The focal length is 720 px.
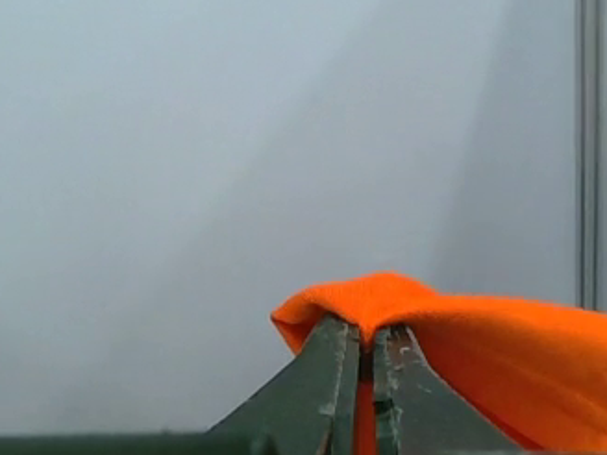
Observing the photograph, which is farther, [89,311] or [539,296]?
[539,296]

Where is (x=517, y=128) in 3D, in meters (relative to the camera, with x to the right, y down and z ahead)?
(0.315, -0.146, 1.035)

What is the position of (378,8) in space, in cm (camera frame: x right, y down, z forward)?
(9.2, -26.7, 87.5)

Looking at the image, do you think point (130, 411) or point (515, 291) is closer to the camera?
point (130, 411)

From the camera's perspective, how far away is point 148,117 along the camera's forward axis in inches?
30.49

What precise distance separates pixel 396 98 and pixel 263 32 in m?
0.203

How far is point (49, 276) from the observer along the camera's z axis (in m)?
0.765

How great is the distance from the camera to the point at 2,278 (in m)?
0.744

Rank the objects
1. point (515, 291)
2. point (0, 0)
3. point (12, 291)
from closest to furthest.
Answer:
point (0, 0)
point (12, 291)
point (515, 291)

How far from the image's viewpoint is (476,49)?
0.964 metres

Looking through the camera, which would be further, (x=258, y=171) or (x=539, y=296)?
(x=539, y=296)

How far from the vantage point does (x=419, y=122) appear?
945mm

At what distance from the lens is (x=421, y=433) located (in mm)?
80

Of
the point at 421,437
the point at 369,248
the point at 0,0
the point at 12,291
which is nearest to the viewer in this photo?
the point at 421,437

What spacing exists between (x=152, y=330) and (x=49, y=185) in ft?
0.656

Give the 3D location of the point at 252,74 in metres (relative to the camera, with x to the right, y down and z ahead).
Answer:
(-0.055, -0.171, 0.819)

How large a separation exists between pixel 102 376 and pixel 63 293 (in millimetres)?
110

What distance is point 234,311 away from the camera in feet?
2.887

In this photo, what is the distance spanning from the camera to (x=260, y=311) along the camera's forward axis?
2.944 ft

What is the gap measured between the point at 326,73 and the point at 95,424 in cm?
48.2

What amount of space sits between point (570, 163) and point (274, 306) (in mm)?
541

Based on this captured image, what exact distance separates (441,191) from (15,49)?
21.94 inches

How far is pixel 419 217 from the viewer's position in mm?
984
